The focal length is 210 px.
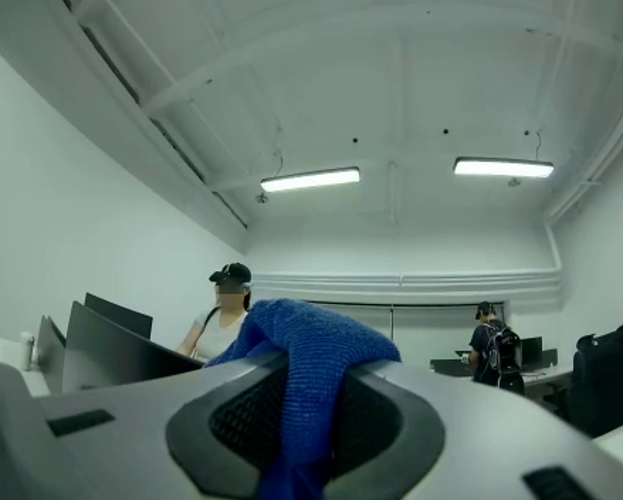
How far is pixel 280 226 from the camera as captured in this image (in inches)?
153.01

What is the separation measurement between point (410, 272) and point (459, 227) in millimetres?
1006

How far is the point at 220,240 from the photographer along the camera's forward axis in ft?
10.947

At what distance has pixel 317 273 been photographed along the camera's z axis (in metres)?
3.102

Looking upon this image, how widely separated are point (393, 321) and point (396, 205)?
173.7 cm

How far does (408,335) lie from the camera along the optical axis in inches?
114.82

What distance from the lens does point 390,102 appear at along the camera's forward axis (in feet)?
6.380

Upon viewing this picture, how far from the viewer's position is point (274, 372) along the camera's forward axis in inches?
3.27

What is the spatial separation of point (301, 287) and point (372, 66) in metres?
2.910

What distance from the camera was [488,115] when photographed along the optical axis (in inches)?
68.55

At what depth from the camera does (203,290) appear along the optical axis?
2817 millimetres

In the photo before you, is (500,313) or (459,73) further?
(500,313)

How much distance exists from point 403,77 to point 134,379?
2609 millimetres

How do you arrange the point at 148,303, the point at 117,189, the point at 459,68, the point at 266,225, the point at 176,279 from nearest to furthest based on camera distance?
the point at 459,68 < the point at 117,189 < the point at 148,303 < the point at 176,279 < the point at 266,225

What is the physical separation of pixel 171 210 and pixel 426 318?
3867 mm

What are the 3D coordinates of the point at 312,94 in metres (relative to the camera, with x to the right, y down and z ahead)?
(0.018, -1.662, 1.997)

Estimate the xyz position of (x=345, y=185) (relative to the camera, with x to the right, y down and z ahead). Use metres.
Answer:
(0.490, -0.926, 2.986)

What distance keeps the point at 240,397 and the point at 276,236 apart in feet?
12.549

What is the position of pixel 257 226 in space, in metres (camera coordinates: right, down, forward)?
(-1.049, -0.455, 4.088)

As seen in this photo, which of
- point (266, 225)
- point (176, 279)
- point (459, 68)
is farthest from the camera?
point (266, 225)

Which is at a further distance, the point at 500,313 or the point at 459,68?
the point at 500,313

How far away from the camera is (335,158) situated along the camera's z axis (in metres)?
2.514

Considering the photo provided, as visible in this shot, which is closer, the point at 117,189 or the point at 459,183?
the point at 117,189
